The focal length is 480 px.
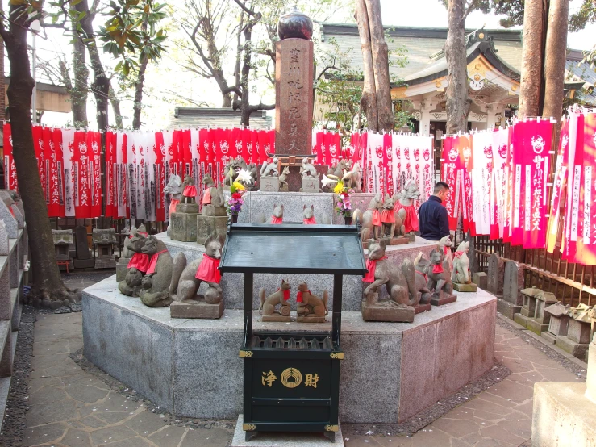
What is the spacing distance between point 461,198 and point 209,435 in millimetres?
7709

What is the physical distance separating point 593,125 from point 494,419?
4134 mm

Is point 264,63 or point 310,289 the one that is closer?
point 310,289

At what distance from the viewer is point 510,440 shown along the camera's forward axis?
4.73 m

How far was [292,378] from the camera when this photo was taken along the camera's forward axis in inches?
173

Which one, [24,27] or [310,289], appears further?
[24,27]

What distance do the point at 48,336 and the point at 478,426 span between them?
6.28 meters

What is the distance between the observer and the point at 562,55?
927cm

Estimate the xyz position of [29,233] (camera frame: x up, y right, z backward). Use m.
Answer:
(-0.19, -4.96, -8.88)

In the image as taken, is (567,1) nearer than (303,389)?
No

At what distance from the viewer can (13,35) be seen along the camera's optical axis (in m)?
8.16

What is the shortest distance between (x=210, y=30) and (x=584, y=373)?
20020 millimetres

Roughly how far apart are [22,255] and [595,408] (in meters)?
9.35

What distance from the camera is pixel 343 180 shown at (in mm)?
8008

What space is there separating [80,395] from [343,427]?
2.99 metres

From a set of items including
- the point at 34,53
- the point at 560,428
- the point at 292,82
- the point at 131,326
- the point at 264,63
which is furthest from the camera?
the point at 264,63

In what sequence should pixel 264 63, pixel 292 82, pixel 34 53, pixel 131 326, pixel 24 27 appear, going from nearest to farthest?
pixel 131 326, pixel 24 27, pixel 292 82, pixel 34 53, pixel 264 63

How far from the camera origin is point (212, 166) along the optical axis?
42.4ft

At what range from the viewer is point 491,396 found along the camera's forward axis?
566 centimetres

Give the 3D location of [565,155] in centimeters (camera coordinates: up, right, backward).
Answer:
(101, 395, -709)

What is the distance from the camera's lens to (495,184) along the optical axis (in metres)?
9.12

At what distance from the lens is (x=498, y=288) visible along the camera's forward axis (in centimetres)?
959

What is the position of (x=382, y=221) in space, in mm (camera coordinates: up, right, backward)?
(30, 1251, -7094)
